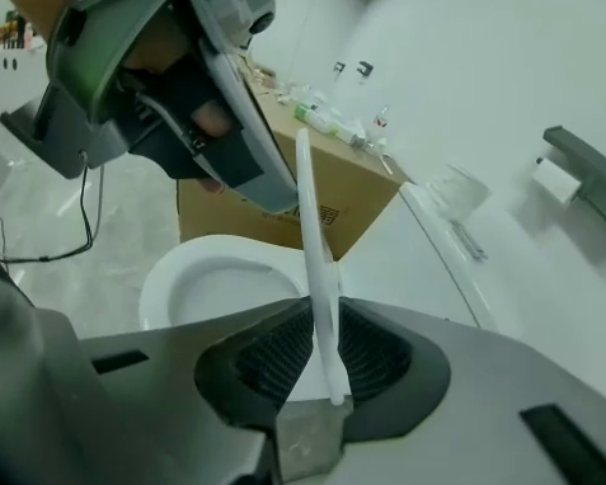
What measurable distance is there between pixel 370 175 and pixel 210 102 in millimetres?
592

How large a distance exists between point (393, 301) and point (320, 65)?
3.751 metres

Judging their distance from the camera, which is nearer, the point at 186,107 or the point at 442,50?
the point at 186,107

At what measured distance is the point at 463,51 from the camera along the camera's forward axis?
1.265 ft

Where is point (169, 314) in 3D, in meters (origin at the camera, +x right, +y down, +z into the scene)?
(-0.253, 0.143, 0.333)

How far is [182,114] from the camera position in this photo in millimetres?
62

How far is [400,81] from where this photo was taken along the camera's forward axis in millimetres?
787

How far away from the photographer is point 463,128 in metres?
0.451

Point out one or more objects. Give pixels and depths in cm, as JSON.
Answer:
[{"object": "thin white strip", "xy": [318, 268], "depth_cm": 12.2}, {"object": "bowl", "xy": [220, 281], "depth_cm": 41.3}]

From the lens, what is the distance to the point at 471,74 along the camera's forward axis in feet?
1.238

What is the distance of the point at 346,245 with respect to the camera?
2.736 feet

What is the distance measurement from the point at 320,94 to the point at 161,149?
220.5 centimetres

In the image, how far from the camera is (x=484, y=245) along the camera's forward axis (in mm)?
390

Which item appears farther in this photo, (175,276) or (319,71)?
(319,71)

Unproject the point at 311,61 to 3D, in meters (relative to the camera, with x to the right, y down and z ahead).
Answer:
(0.060, -3.061, 2.394)

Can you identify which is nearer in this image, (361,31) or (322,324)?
(322,324)

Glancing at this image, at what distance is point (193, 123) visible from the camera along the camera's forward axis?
0.065m

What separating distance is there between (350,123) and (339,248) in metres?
0.554
